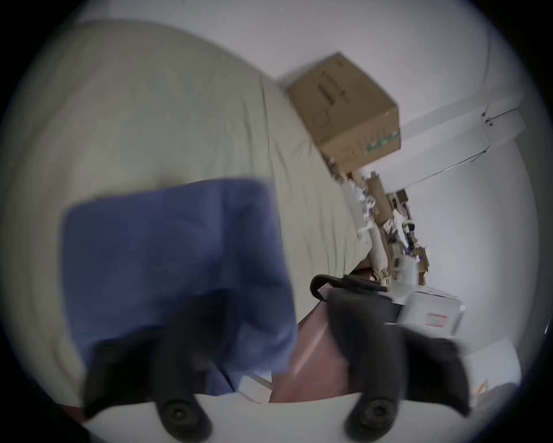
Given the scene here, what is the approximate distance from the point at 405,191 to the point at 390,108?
2.27 meters

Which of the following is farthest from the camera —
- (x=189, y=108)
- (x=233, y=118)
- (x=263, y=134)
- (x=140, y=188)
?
(x=263, y=134)

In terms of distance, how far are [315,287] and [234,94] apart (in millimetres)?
499

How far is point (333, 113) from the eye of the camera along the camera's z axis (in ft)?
2.23

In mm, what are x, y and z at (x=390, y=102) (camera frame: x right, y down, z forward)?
(523, -547, 496)

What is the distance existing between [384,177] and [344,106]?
1988mm

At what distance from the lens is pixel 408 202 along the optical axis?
83.20 inches

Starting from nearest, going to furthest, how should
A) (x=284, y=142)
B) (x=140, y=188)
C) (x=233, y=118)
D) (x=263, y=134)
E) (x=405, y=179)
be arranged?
(x=140, y=188), (x=233, y=118), (x=263, y=134), (x=284, y=142), (x=405, y=179)

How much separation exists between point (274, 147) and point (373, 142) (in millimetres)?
755

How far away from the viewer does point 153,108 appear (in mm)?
172

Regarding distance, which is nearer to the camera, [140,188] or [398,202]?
[140,188]

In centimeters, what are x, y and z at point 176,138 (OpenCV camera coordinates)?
(-15.2, -12.6, 19.8)

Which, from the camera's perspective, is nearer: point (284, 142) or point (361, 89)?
point (284, 142)

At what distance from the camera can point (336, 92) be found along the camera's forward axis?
65.8cm

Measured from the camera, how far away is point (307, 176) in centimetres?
50.9

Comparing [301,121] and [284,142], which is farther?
[301,121]

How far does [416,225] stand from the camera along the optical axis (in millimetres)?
2030

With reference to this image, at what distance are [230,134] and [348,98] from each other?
28.38 inches

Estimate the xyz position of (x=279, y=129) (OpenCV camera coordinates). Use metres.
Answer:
(0.009, -0.303, 0.483)

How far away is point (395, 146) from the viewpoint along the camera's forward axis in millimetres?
856

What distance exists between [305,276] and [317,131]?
732 millimetres

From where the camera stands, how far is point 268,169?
35.2 cm

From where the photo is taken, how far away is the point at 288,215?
1.149ft
